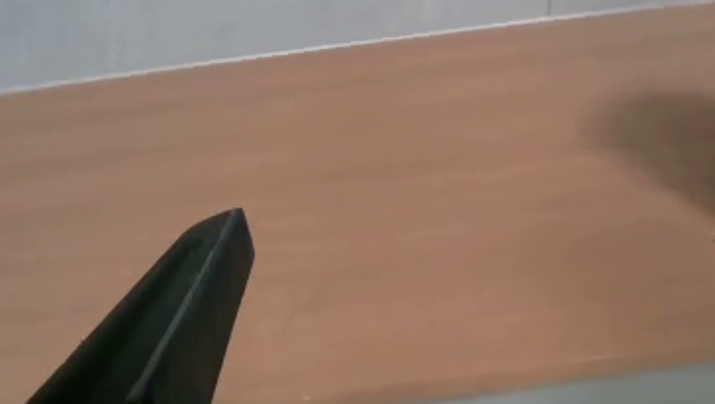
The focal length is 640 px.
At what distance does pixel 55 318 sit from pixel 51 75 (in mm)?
512

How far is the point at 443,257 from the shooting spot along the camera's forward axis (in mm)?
470

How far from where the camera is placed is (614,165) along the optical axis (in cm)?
54.0

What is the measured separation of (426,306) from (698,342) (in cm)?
17.8

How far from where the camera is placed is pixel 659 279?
412 mm

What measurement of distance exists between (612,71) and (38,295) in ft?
2.00

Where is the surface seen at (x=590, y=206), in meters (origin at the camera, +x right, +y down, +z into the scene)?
(0.189, 0.004, 0.495)

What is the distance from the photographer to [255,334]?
433 mm

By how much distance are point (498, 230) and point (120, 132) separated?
1.508ft

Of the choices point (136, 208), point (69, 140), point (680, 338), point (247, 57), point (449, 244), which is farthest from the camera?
point (247, 57)

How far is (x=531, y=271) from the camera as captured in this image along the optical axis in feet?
1.45

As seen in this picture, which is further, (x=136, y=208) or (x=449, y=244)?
(x=136, y=208)

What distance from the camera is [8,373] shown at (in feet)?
1.46

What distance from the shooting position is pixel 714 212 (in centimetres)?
46.3

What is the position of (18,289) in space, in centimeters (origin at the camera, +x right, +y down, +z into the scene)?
(-26.2, 7.0, 52.2)

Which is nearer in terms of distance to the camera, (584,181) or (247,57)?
(584,181)

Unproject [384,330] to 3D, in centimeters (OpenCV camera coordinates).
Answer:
(1.9, 8.6, 41.7)

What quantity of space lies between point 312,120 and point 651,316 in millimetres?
422

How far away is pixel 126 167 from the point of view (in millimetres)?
669

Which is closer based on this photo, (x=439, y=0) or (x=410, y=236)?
(x=410, y=236)

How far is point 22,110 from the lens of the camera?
32.94 inches

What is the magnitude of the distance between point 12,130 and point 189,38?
23.6 centimetres

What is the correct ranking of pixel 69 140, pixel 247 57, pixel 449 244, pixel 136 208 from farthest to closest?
1. pixel 247 57
2. pixel 69 140
3. pixel 136 208
4. pixel 449 244
